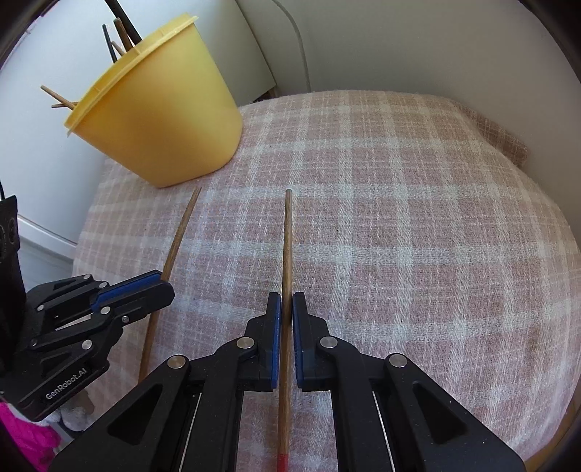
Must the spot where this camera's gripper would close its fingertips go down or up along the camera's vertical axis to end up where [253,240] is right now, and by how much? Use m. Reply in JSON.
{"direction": "up", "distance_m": 0.037}

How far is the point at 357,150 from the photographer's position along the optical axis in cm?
16.5

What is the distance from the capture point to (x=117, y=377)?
158mm

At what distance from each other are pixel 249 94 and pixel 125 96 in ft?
1.395

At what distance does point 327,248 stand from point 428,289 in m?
0.072

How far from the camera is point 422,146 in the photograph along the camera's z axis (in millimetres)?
149

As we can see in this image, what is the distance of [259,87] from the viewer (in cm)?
44.0

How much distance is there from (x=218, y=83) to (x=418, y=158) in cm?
18.1

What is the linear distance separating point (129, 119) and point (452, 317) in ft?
0.852

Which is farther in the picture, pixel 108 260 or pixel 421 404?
pixel 108 260

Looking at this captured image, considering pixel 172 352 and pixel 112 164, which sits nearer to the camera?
pixel 172 352

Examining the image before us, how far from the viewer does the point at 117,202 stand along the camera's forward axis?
25.4 cm

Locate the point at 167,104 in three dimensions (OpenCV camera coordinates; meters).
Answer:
(-0.084, -0.097, 0.120)

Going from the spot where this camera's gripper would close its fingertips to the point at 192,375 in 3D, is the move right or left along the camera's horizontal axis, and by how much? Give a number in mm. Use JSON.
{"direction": "left", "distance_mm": 34}

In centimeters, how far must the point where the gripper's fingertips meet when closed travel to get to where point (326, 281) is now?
2.8

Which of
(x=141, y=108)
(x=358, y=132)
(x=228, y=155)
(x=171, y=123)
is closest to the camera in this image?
(x=141, y=108)

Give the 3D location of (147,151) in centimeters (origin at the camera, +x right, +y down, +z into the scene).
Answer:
(-12.1, -7.9, 15.8)

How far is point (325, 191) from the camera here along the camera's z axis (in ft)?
0.527

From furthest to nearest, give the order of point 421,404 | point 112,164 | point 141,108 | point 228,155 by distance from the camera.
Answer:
point 112,164, point 228,155, point 141,108, point 421,404

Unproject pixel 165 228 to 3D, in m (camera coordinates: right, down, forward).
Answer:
(-0.120, -0.013, 0.199)

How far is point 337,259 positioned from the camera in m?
0.141

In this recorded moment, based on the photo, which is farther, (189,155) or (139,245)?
(139,245)

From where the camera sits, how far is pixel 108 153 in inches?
5.88

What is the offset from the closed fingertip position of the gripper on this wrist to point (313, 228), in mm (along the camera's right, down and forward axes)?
(18, -45, 24)

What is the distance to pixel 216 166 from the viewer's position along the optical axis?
7.75 inches

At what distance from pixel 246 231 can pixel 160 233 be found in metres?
0.100

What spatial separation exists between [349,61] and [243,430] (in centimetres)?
44.3
